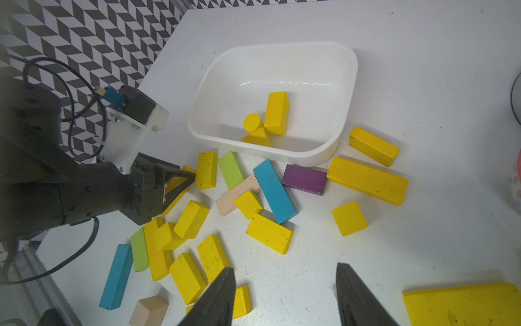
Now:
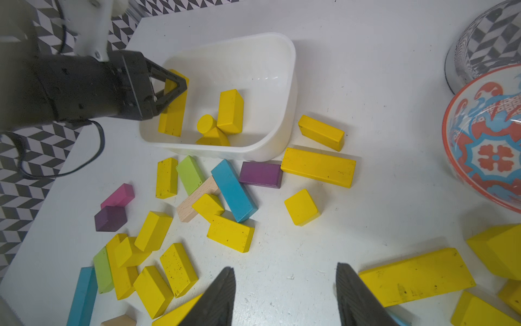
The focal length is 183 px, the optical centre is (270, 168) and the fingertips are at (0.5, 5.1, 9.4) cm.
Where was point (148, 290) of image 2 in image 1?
[184, 276]
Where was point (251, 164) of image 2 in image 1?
[295, 168]
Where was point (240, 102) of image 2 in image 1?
[287, 104]
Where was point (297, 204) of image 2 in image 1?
[345, 215]
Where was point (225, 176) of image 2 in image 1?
[268, 176]
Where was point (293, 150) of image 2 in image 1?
[340, 160]
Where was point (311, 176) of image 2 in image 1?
[358, 189]
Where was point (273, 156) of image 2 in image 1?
[319, 163]
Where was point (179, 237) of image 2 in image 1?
[215, 229]
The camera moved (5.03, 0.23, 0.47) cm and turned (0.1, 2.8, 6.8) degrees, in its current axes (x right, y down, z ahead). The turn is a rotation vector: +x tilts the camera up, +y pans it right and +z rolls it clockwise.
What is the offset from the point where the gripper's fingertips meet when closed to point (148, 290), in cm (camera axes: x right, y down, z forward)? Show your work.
Match in image 1: (184, 276)
Lens distortion: small
Without the rotation = (184, 276) rotated by (-0.1, -2.8, -6.8) degrees = (187, 289)
Disparity in x = 187 - 148 = 39 px
Pixels from centre = 187 - 270 = -83 px
Depth = (focal length × move right - pixels from centre × move ahead) / disparity = (183 × 5.03 - (-83) × 0.47) / 39 = (920.49 - (-39.01)) / 39 = 959.5 / 39 = 24.6 cm
Right of the camera ≈ -16.6 cm
Down from the camera ≈ 15.3 cm
Offset = (right, down, depth) - fingertips = (-16.6, 15.3, 24.6) - (0.5, 5.1, 9.4) = (-17.1, 10.2, 15.2) cm
Between the fingers? no
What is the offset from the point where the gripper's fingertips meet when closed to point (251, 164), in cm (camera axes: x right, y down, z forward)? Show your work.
Match in image 1: (295, 168)
Lens distortion: small
Without the rotation = (295, 168) rotated by (-0.1, -2.8, -6.8) degrees = (286, 166)
Disparity in x = 286 - 251 = 35 px
Pixels from centre = 286 - 270 = 16 px
Depth = (focal length × move right - pixels from centre × move ahead) / disparity = (183 × 5.03 - 16 × 0.47) / 35 = (920.49 - 7.52) / 35 = 912.97 / 35 = 26.1 cm
Right of the camera = (x - centre x) × depth / focal length = (251 - 270) × 26.1 / 183 = -2.7 cm
Down from the camera = (y - centre y) × depth / focal length = (164 - 168) × 26.1 / 183 = -0.6 cm
Offset = (right, down, depth) - fingertips = (-2.7, -0.6, 26.1) - (0.5, 5.1, 9.4) = (-3.2, -5.7, 16.7) cm
Between the fingers? no
